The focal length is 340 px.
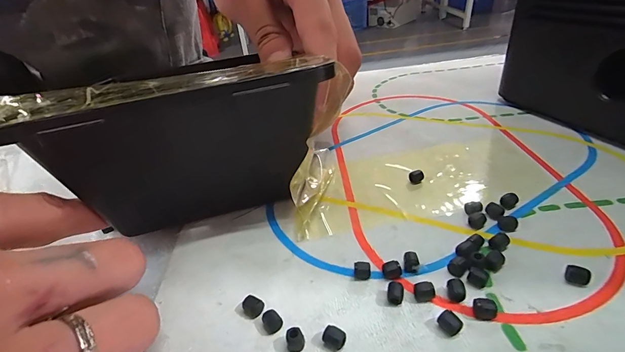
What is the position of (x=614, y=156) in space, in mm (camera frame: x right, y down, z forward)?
(156, -10, 177)

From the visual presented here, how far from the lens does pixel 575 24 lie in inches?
7.32

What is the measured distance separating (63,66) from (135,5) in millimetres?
94

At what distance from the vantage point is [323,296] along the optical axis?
0.119 m

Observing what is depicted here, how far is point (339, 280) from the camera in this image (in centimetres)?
12.4

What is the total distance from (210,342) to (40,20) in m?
0.352

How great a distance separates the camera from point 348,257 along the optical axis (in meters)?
0.132

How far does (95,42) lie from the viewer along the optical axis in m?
0.333

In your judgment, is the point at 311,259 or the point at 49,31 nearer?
the point at 311,259

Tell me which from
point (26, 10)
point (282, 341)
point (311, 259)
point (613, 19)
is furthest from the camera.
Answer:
point (26, 10)

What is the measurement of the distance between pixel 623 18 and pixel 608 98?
3.8 cm

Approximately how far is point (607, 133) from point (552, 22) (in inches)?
2.74

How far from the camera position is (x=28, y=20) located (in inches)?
12.01

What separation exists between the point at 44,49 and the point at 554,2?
405mm

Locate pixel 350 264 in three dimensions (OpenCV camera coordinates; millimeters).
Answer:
(14, 33, 128)

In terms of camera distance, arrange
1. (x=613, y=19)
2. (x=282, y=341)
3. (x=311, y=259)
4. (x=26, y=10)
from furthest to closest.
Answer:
(x=26, y=10), (x=613, y=19), (x=311, y=259), (x=282, y=341)

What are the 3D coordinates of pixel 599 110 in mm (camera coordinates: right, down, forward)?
(156, -36, 185)

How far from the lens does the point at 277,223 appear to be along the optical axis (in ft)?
0.500

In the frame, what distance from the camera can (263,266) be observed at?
133mm

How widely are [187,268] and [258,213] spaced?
0.040 metres

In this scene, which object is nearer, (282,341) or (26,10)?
(282,341)

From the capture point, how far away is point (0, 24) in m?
0.295

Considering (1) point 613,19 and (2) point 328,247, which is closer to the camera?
(2) point 328,247
